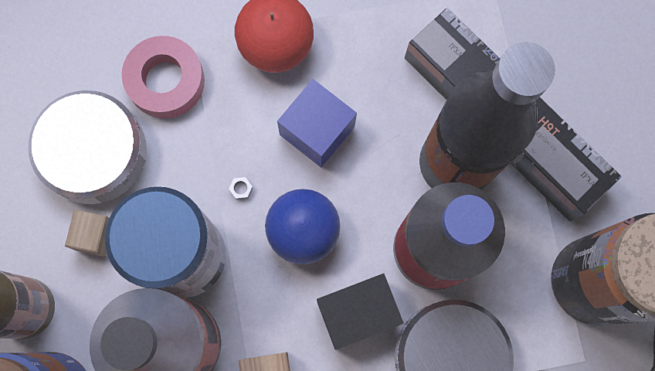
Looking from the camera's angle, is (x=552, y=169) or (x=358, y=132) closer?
(x=552, y=169)

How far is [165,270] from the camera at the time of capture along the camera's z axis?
53.5cm

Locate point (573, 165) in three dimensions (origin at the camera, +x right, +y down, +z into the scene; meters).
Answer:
(0.186, -0.015, 0.635)

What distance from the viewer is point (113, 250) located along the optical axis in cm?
53.7

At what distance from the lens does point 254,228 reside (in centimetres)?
66.3

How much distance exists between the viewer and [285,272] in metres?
0.657

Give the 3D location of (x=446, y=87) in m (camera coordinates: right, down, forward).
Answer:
(0.093, -0.077, 0.663)

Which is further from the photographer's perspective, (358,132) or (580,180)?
(358,132)

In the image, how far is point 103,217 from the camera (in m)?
0.629

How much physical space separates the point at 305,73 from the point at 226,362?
23.9 cm

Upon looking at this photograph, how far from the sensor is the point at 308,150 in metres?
0.646

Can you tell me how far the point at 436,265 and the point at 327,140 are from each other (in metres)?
0.143

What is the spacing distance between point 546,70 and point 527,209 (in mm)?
238

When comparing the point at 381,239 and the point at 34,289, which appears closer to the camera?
the point at 34,289

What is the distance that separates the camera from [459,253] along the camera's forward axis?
20.78 inches

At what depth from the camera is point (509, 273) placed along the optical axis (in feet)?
2.160

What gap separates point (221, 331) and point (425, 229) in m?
0.201

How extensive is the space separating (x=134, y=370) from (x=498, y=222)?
24.5cm

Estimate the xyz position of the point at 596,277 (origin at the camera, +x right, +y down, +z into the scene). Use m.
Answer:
(0.175, 0.060, 0.547)

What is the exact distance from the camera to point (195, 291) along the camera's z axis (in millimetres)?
617

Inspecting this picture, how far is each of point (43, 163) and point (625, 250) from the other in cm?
41.8
